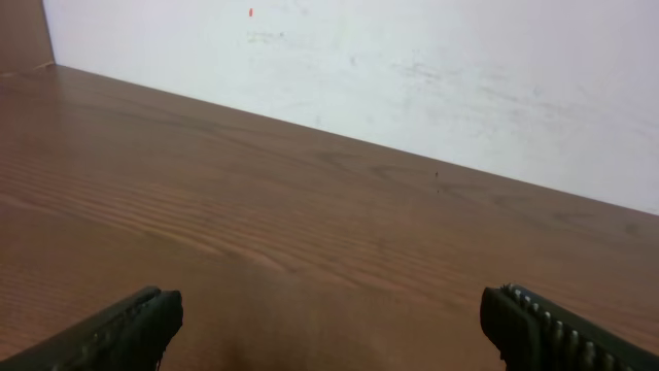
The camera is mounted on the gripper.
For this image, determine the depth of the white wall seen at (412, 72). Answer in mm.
550 millimeters.
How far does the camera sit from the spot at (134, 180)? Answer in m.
0.380 meters.
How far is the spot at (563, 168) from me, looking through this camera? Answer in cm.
60.9 centimeters.
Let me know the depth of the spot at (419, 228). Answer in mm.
419 millimeters.
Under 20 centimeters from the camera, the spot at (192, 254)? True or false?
False.
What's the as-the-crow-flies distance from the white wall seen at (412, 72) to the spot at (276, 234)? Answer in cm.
36.2 centimeters.
